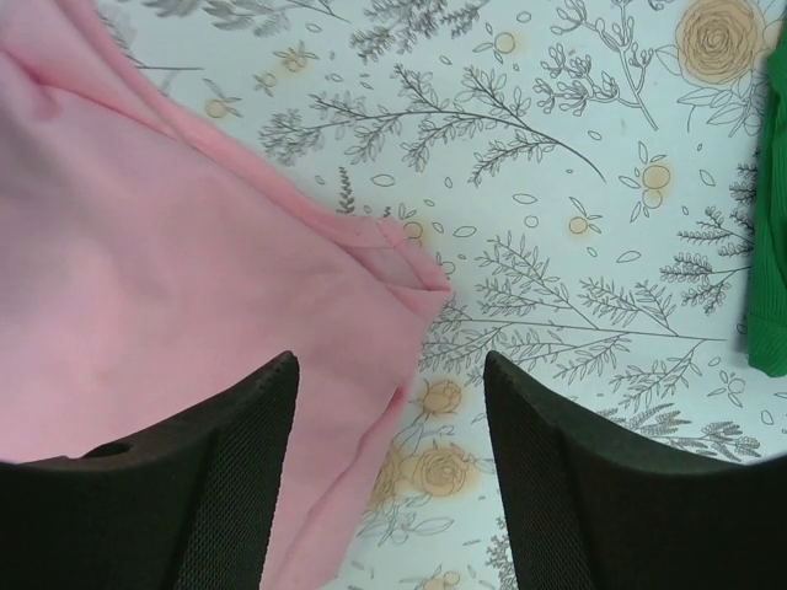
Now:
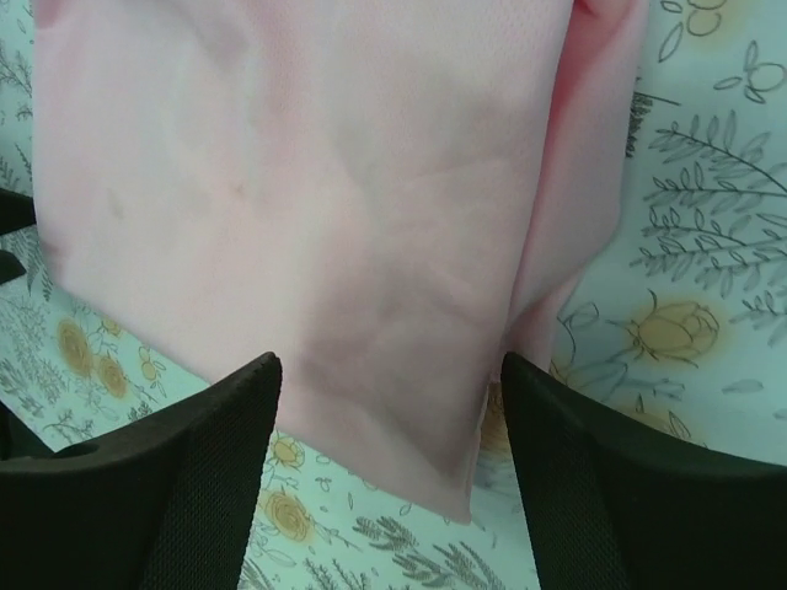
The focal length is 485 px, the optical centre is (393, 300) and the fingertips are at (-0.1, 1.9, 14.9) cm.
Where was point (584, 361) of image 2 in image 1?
[399, 429]
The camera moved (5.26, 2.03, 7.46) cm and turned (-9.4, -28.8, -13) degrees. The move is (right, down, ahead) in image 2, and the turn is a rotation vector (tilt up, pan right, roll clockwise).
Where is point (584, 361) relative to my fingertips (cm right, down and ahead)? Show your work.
Match in image 1: (399, 429)
Lens distortion: small
Corrected for the turn = (399, 429) rotated by (9.4, 28.8, 13) degrees = (636, 384)
Shift in x = 636 - 584 = 52 px
Pixels from centre = 636 - 393 = 243 px
Depth = (focal length × move right - pixels from centre × move ahead) / shift = (485 × 5.26 - 243 × 7.46) / 52 = (2551.1 - 1812.78) / 52 = 738.32 / 52 = 14.2 cm
Right of the camera = (x - centre x) × depth / focal length = (584 - 393) × 14.2 / 485 = 5.6 cm
Down from the camera = (y - centre y) × depth / focal length = (361 - 300) × 14.2 / 485 = 1.8 cm
From the fingertips = (right, down, depth) - fingertips = (5.6, 1.8, 14.2) - (-0.1, 1.9, 14.9) = (5.7, -0.1, -0.7) cm
If I closed now, would that point be between the fingertips? no
